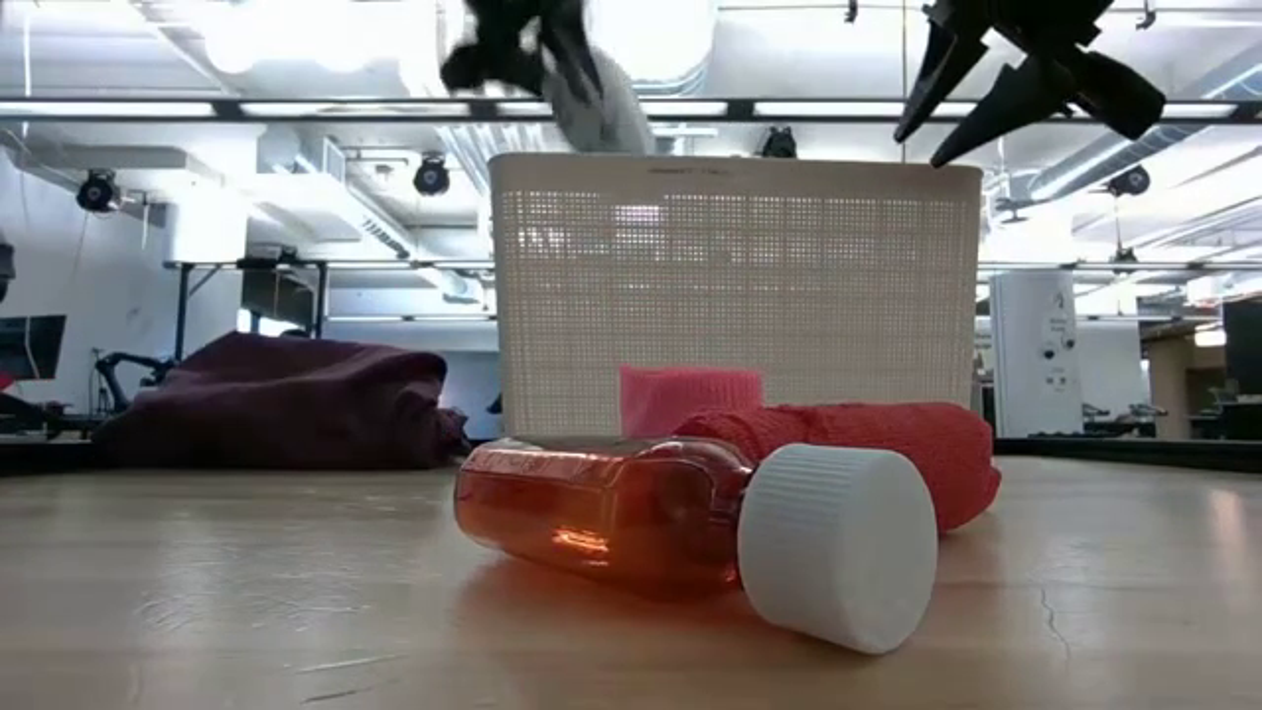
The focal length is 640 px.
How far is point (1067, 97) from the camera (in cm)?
38.1
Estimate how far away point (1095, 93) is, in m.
0.388
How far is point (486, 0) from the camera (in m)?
0.501
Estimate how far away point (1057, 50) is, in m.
0.364
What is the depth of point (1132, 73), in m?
0.362
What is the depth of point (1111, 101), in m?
0.366
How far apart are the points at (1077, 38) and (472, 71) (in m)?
0.436
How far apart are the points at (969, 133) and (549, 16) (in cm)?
31.2
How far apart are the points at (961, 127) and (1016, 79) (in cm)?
3.8
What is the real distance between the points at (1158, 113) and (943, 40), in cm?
12.6
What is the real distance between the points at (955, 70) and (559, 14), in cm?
30.6
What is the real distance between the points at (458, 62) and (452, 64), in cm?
1.1
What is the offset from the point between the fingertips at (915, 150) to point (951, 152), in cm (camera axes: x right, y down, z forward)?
1.8, 0.5, -1.0
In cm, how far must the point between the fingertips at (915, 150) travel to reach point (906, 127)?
2.4
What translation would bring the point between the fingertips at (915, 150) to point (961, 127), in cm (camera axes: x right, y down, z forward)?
2.6, -1.3, -0.8
